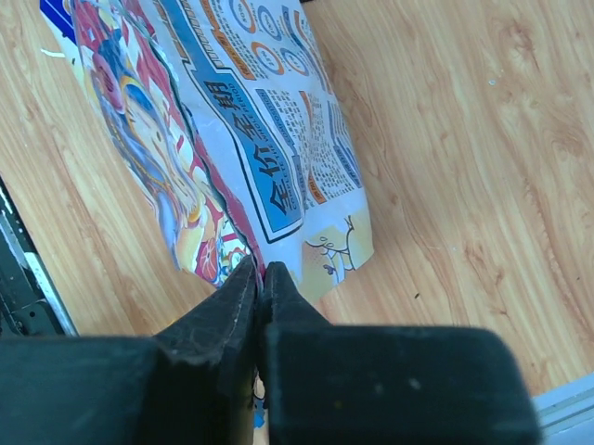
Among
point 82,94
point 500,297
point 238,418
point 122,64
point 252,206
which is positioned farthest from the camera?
point 500,297

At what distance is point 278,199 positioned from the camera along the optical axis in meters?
0.159

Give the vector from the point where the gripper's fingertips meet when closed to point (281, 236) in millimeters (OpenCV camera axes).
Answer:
(6, -12, 5)

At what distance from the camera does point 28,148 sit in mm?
404

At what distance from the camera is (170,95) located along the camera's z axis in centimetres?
15.4

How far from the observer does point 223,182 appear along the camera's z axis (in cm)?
14.8

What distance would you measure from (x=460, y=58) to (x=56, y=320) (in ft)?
1.672

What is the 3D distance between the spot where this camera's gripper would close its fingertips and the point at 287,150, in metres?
0.058

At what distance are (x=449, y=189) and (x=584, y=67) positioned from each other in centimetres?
18.6

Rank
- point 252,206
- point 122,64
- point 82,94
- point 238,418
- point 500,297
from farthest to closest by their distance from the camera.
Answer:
point 500,297
point 82,94
point 122,64
point 252,206
point 238,418

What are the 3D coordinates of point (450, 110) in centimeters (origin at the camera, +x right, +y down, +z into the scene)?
(15.9, -11.6, 41.8)

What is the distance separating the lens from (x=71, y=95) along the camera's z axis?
0.402m

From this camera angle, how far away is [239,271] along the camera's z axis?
0.427 feet

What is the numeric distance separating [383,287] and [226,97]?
315mm

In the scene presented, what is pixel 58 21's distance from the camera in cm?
26.2

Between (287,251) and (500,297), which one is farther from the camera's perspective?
(500,297)

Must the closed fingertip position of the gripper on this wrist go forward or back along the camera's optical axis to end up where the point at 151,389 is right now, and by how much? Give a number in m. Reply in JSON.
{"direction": "back", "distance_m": 0.111}

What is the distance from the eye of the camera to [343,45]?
40.9 cm

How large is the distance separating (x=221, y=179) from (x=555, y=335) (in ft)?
1.464

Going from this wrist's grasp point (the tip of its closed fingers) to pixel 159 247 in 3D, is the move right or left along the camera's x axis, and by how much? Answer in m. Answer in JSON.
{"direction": "left", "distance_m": 0.134}

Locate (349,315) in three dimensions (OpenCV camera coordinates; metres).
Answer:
(0.055, 0.100, 0.430)

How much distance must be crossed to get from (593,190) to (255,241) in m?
0.435

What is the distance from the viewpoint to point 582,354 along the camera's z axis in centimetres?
44.3

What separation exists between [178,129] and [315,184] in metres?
0.091

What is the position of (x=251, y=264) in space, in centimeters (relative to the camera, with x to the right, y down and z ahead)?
(-1.6, 1.5, 14.0)

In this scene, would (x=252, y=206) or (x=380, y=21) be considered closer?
(x=252, y=206)

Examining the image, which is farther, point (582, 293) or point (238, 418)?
point (582, 293)
